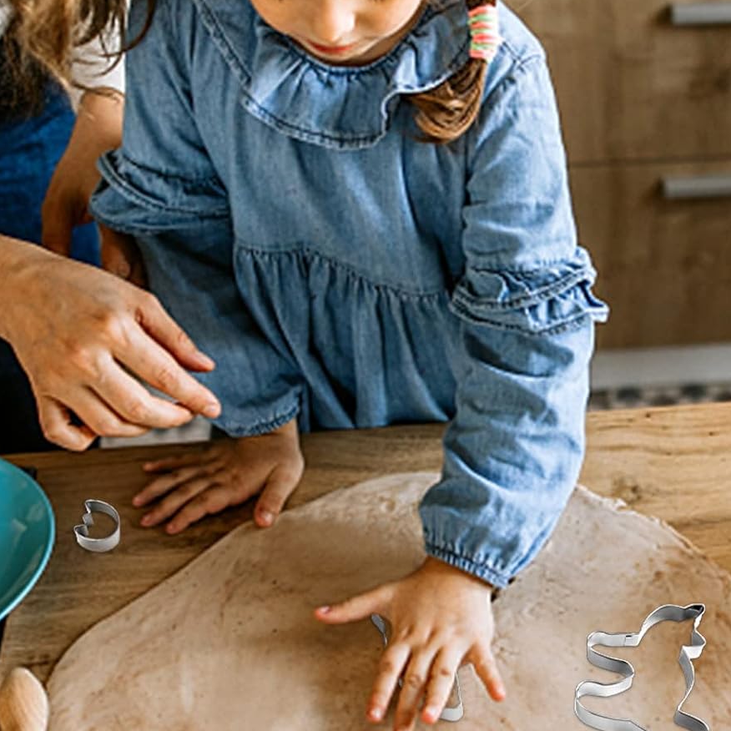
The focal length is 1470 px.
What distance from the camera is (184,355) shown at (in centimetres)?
102

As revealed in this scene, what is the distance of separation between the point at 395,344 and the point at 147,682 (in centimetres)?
36

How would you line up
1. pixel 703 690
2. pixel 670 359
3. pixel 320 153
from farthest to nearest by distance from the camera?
1. pixel 670 359
2. pixel 320 153
3. pixel 703 690

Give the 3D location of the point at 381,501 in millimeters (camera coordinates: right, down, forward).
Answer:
(12, 100, 1082)

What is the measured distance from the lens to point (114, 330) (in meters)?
1.00

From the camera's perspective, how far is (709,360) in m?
2.47

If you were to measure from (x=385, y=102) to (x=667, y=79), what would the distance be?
117cm

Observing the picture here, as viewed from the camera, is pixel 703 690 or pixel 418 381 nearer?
pixel 703 690

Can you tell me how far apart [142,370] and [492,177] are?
28 cm

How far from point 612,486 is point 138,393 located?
0.35m

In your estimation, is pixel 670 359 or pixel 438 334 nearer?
pixel 438 334

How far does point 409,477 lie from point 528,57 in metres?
0.32

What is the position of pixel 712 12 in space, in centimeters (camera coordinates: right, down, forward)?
(48, -48, 201)

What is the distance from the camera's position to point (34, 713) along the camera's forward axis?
90cm

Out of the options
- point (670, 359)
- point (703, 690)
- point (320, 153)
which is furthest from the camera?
point (670, 359)

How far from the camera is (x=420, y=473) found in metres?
1.10

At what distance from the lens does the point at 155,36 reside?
1140 mm

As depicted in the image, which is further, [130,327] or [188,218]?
[188,218]

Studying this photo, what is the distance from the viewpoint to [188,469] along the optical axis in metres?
1.11

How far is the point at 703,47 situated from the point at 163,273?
3.67ft

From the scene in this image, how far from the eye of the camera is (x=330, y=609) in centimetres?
97

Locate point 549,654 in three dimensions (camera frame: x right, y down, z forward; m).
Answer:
(0.12, 0.19, 0.96)

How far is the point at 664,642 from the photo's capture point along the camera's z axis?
0.96 meters
